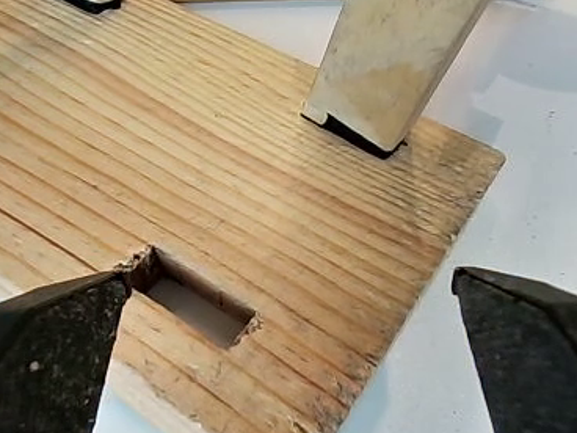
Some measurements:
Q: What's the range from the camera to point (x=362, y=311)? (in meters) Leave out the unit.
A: 0.128
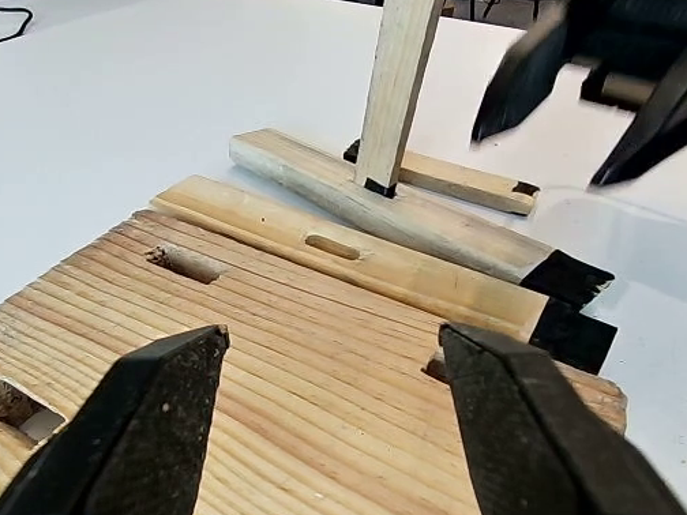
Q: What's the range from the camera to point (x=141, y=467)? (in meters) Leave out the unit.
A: 0.057
